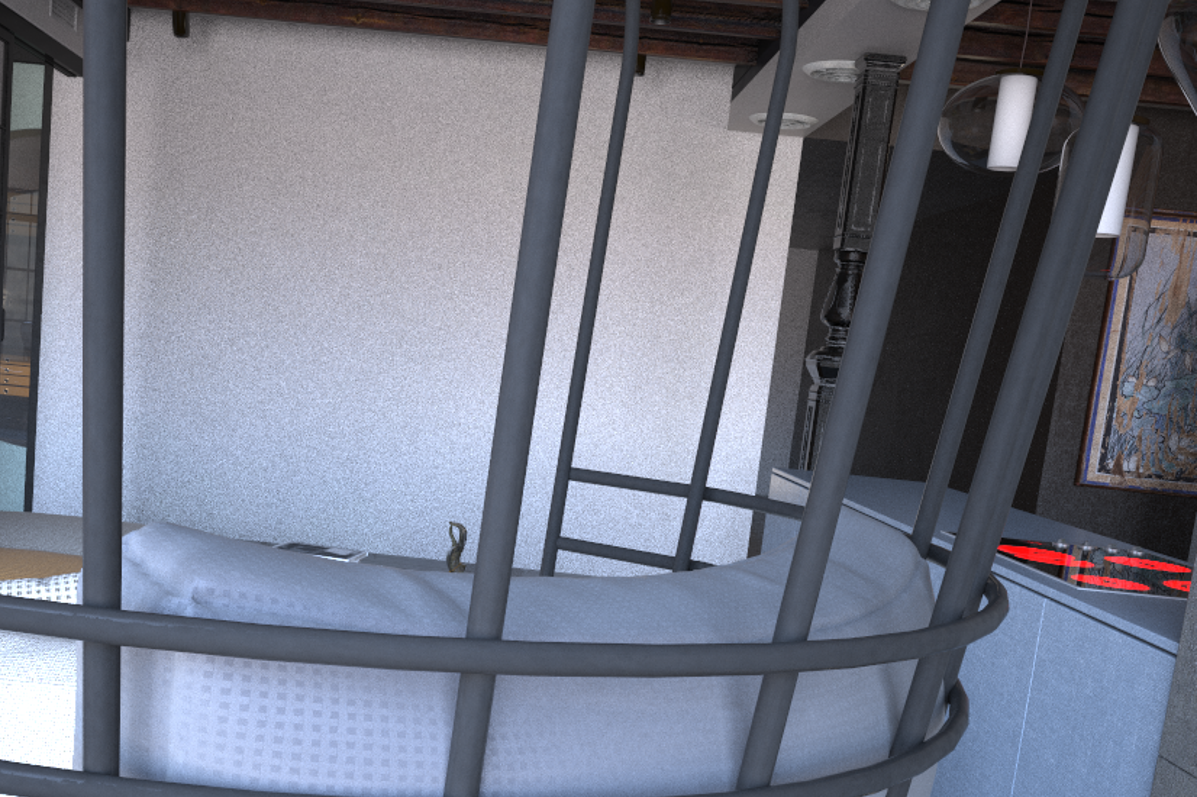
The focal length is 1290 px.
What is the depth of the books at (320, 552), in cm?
401.8
